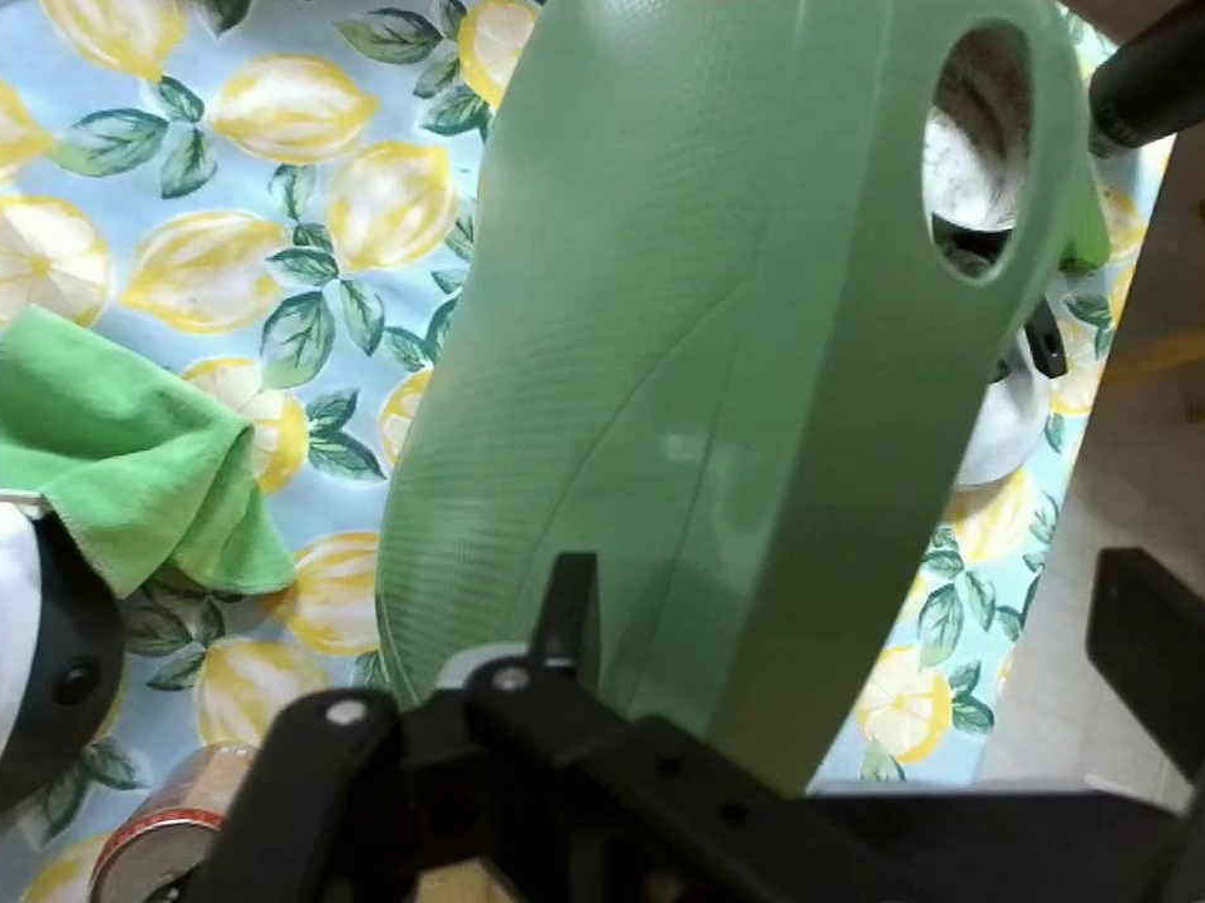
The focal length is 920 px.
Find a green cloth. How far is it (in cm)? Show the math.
Position in the image: (103, 434)
Opposite edges: (86, 559), (188, 384)
Size in pixels = √((188 − 86)² + (559 − 384)²) = 203 px
Physical size ≈ 9.8 cm
Depth = focal length × physical size ÷ size in pixels = 920 × 9.8 ÷ 203 = 44.4 cm
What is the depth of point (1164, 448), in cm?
163.7
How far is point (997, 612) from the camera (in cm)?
66.7
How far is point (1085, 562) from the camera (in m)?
1.57
